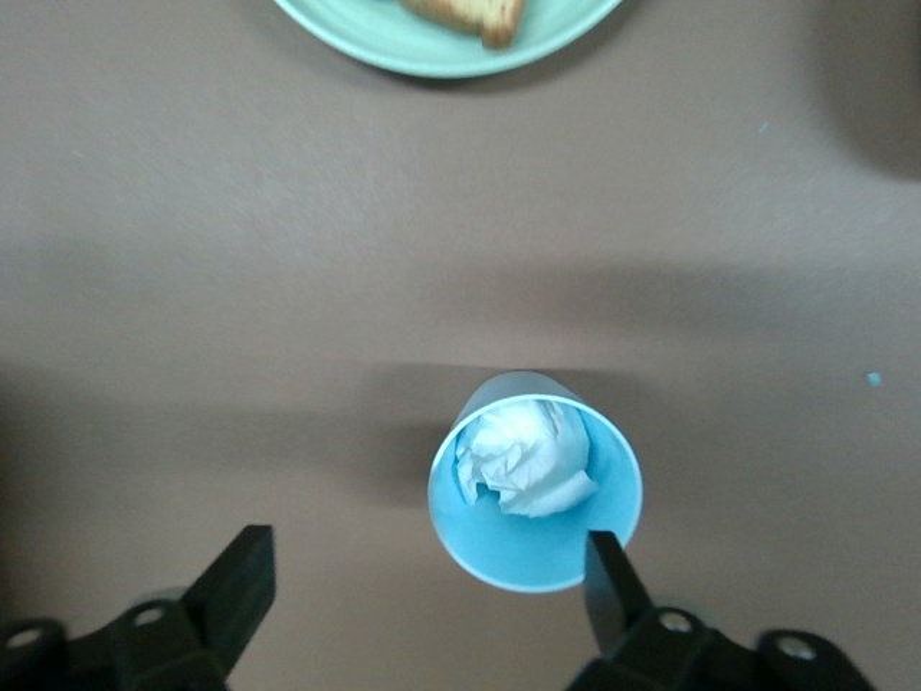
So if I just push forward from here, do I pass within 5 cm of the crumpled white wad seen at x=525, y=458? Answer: Yes
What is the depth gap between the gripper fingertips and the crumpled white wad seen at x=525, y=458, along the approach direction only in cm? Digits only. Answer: 8.1
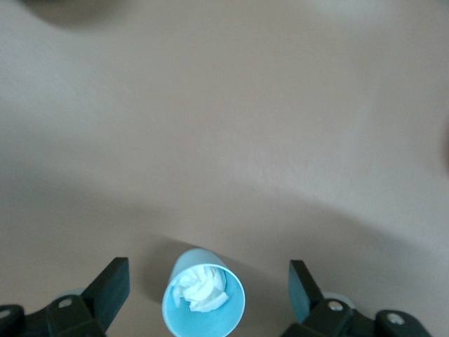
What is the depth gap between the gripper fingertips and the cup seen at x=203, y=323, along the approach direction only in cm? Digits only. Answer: 13.4
